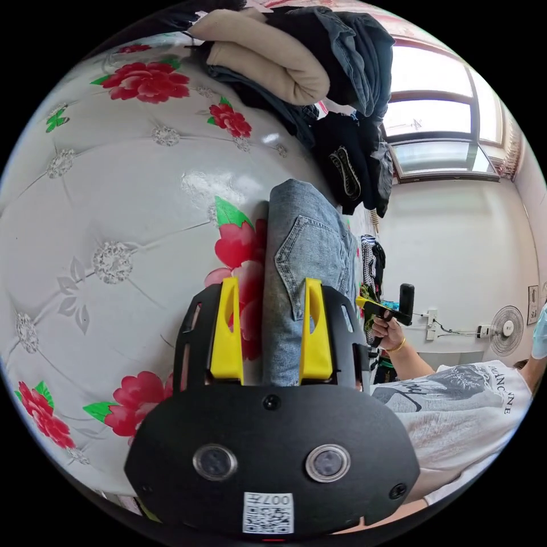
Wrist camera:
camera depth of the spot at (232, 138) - 20.6 cm.
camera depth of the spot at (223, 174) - 19.6 cm.
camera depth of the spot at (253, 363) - 22.2 cm.
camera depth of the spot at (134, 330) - 11.3 cm.
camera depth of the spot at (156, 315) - 13.2 cm.
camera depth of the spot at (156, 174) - 12.7 cm.
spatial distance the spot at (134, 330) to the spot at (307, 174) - 51.2 cm.
